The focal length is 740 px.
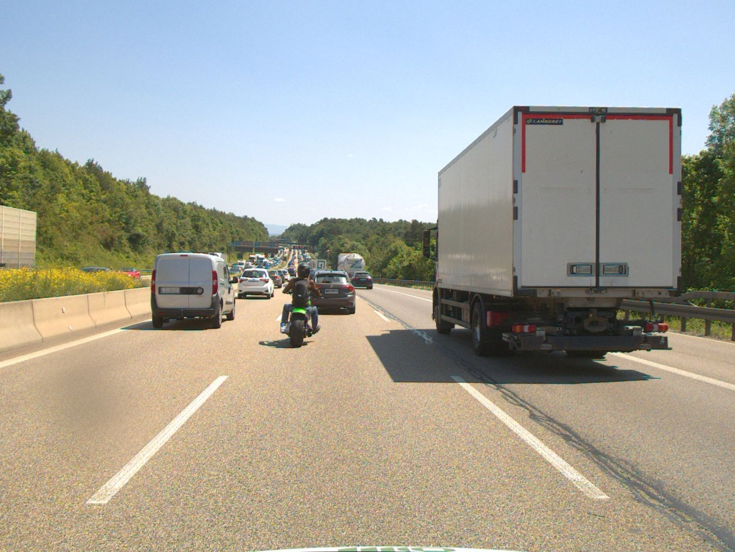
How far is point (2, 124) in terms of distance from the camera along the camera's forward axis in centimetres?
6672

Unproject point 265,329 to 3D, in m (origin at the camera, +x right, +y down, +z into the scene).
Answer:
(-2.67, 1.33, 19.37)

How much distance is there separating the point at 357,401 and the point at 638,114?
5.92 meters

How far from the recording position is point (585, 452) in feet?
21.3

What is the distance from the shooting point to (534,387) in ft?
33.7

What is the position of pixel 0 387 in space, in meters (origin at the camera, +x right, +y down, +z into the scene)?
(-4.83, 1.39, 9.70)

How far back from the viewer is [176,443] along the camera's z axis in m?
6.57

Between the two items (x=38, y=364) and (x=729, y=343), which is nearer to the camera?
(x=38, y=364)

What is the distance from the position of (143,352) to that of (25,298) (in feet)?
13.4

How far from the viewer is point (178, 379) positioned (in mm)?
10493

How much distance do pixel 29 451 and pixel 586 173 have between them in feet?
26.6

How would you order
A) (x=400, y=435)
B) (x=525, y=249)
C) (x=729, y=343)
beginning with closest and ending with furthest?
(x=400, y=435), (x=525, y=249), (x=729, y=343)

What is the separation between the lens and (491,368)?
12.3 meters

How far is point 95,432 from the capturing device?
7044 mm

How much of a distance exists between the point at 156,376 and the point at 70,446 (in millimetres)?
4306

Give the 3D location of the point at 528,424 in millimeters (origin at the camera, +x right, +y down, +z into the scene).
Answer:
(1645, 1449, 7609)

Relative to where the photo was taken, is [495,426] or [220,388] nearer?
[495,426]

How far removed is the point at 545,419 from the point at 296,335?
7027mm

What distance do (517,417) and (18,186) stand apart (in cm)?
7117

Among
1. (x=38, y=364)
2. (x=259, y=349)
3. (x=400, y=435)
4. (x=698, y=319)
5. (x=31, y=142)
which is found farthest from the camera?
(x=31, y=142)

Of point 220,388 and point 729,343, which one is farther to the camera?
point 729,343

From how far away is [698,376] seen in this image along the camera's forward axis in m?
11.4

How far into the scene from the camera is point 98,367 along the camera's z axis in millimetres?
11612
